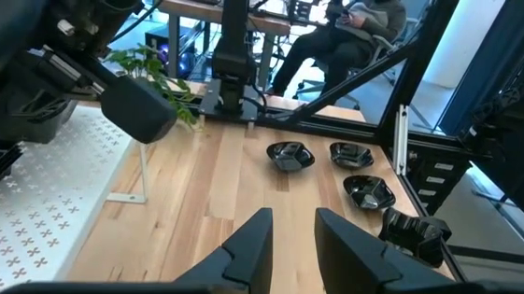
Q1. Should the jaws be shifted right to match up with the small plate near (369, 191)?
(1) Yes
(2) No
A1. 1

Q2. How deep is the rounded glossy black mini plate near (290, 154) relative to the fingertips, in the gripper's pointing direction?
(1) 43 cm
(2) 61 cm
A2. 1

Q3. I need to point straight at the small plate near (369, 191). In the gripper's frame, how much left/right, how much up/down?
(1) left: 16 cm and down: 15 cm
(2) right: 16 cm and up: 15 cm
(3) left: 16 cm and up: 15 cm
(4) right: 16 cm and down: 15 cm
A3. 4

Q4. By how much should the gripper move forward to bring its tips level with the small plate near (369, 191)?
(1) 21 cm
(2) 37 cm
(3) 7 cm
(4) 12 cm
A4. 2

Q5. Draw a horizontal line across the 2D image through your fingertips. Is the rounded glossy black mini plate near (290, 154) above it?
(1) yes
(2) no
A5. 1

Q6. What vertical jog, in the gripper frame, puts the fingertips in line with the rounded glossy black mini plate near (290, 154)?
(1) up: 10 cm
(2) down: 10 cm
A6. 2

